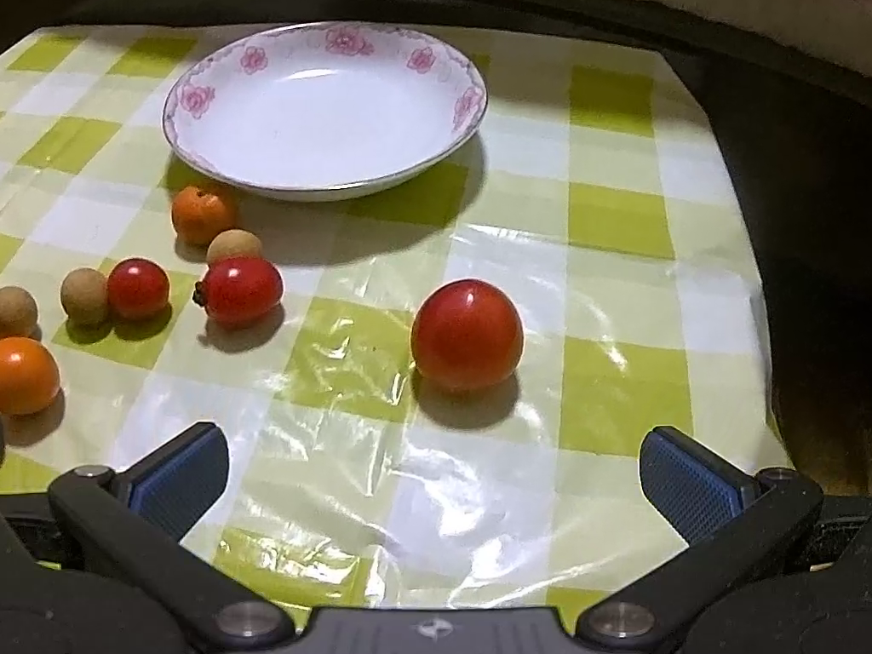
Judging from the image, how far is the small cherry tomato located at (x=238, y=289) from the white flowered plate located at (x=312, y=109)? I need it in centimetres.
Approx. 16.3 cm.
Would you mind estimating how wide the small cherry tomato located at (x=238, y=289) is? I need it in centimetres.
Approx. 3.4 cm.
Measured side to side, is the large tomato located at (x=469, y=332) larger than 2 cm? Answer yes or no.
Yes.
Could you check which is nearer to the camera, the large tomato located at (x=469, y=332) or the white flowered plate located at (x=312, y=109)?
The large tomato.
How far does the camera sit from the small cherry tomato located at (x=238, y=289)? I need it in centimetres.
Approx. 25.1 cm.
